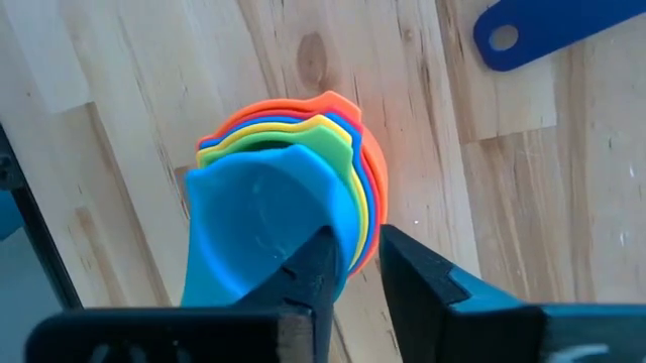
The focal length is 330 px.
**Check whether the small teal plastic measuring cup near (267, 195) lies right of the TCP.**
No.

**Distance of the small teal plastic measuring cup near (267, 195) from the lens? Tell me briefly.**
5 in from the camera.

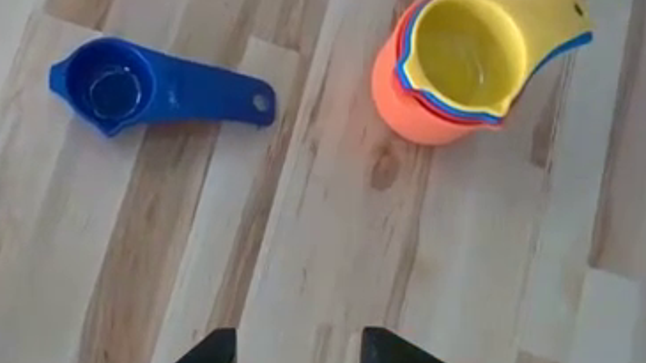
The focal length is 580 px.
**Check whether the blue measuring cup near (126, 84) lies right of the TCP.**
No.

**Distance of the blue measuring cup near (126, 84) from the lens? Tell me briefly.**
14 in from the camera.

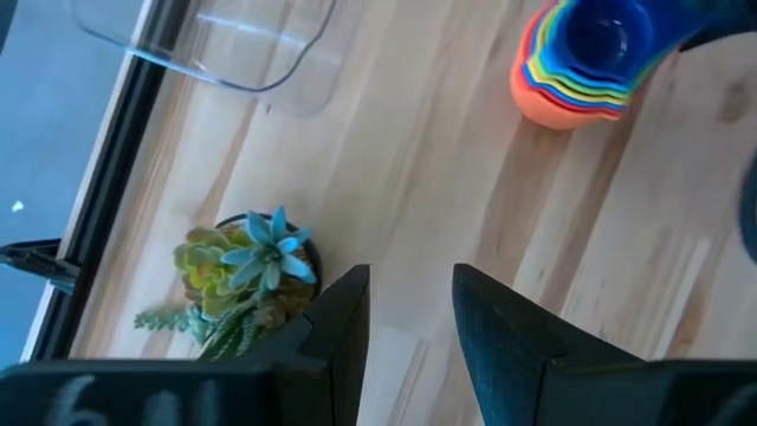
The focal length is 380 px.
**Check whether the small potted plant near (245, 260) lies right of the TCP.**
No.

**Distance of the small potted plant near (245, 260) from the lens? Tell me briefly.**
10 in from the camera.

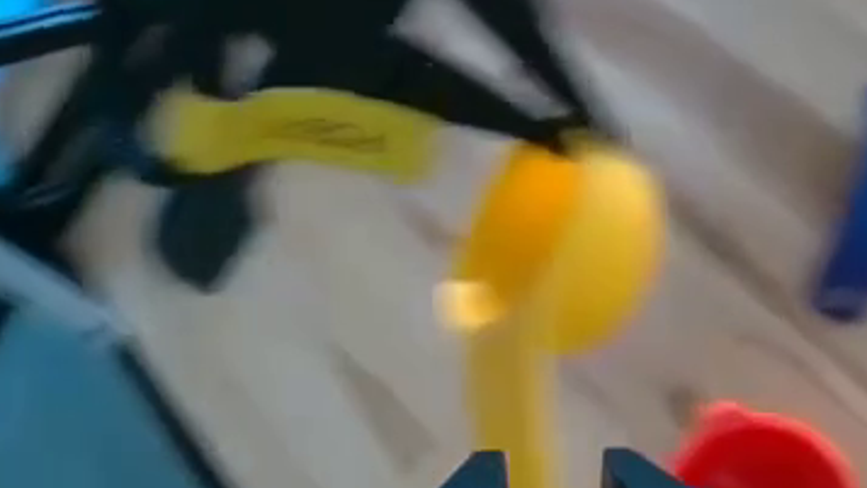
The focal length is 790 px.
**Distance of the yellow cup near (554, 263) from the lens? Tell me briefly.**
9 in from the camera.

